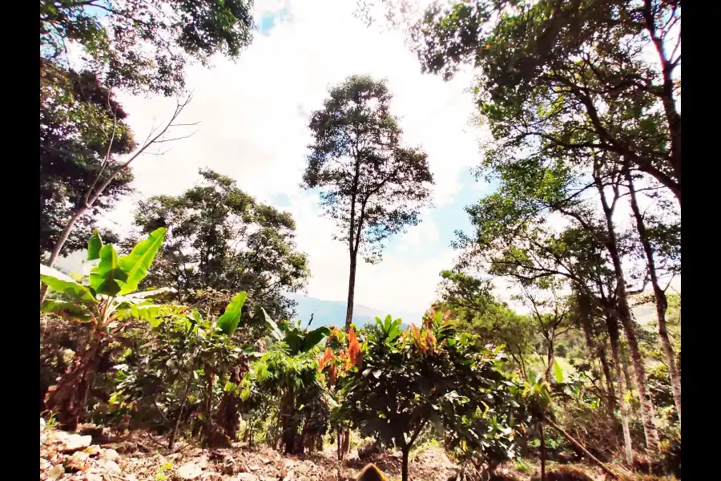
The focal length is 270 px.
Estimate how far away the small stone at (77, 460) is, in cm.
116.7
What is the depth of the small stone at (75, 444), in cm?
130.0
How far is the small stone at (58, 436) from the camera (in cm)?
130.9
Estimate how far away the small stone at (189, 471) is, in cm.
153.2
